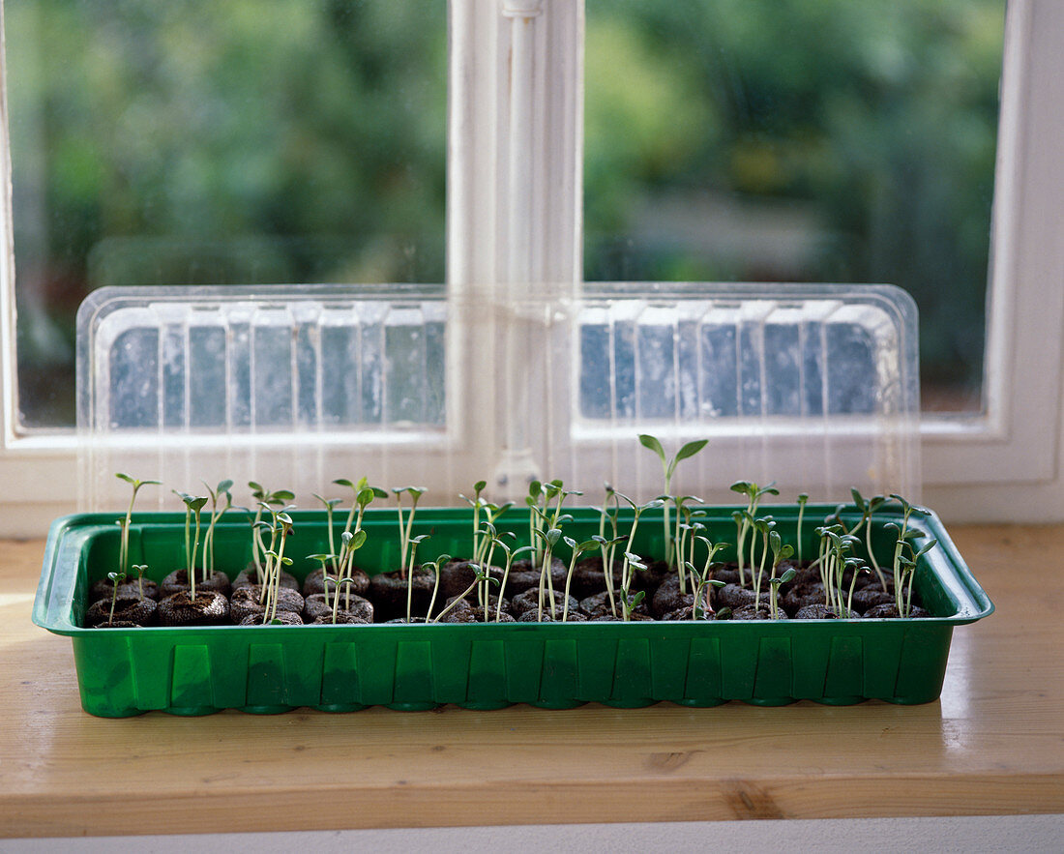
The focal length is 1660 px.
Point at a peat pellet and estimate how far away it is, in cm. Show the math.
Location: (193, 608)
Edges: (158, 610), (227, 607)
Apparent size = √((227 - 158)² + (610 - 607)²) = 69 px
Physical size ≈ 3.8 cm
Distance = focal length · physical size / apparent size = 1660 · 3.8 / 69 = 91.4 cm
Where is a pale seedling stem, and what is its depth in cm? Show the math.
Location: (129, 518)
Edges: (121, 572), (135, 478)
Apparent size = √((135 - 121)² + (572 - 478)²) = 95 px
Physical size ≈ 5.5 cm
Distance = focal length · physical size / apparent size = 1660 · 5.5 / 95 = 96.1 cm
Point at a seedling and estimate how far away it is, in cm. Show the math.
Location: (551, 533)
Edges: (541, 619), (555, 480)
Apparent size = √((555 - 541)² + (619 - 480)²) = 140 px
Physical size ≈ 8.2 cm
Distance = focal length · physical size / apparent size = 1660 · 8.2 / 140 = 97.2 cm
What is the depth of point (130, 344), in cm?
111.1
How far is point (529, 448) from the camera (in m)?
1.151
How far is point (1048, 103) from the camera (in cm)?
117.1
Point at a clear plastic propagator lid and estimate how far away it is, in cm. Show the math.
Location: (499, 392)
Edges: (77, 392), (914, 385)
Apparent size = √((914 - 77)² + (392 - 385)²) = 837 px
Physical size ≈ 57.8 cm
Distance = focal length · physical size / apparent size = 1660 · 57.8 / 837 = 114.6 cm
